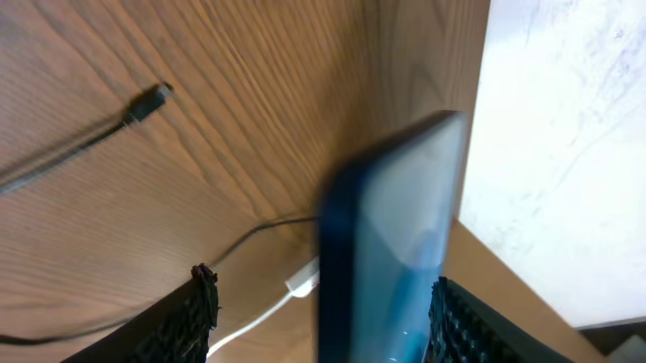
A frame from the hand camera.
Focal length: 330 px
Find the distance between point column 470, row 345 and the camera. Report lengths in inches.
I'd say 3.0 inches.
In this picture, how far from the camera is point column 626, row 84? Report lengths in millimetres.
The camera is 295 millimetres from point column 626, row 84.
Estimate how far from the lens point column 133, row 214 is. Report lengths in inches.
11.1 inches.
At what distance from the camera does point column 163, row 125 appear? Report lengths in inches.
The camera is 9.5 inches from point column 163, row 125.
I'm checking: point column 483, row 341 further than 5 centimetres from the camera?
yes
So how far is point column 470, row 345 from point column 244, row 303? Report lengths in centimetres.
Estimated: 50.9 centimetres.
